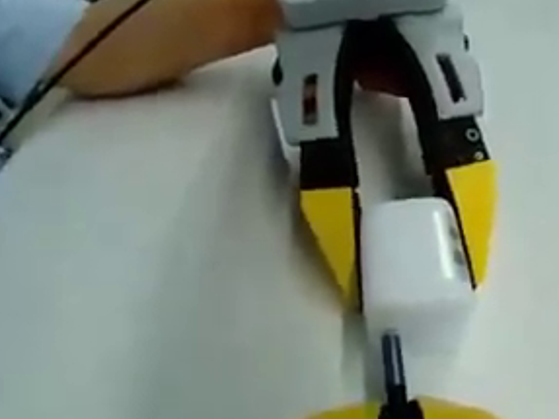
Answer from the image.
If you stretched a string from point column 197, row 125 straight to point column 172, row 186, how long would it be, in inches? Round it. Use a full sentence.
The vector from point column 197, row 125 to point column 172, row 186 has a length of 3 in.
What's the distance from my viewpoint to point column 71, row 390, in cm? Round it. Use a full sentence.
Point column 71, row 390 lies at roughly 16 cm from the camera.
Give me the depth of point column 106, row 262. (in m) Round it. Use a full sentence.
Point column 106, row 262 has a depth from the camera of 0.21 m.
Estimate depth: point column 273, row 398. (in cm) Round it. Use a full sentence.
The camera is separated from point column 273, row 398 by 14 cm.
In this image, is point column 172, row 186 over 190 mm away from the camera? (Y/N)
Y
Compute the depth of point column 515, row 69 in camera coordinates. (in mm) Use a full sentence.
Point column 515, row 69 is at a depth of 296 mm.
